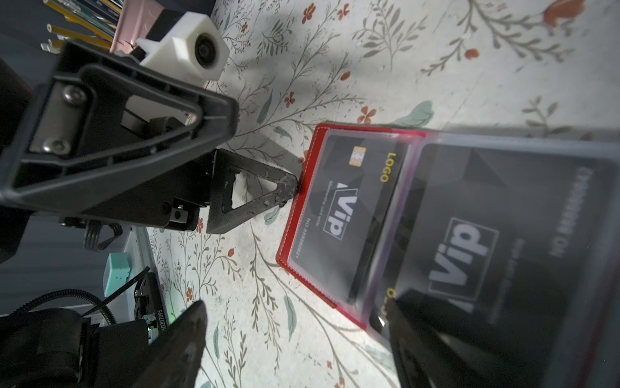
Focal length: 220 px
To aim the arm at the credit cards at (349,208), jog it 0.03 metres right and 0.02 metres up.
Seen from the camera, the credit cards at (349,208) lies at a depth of 0.13 metres.
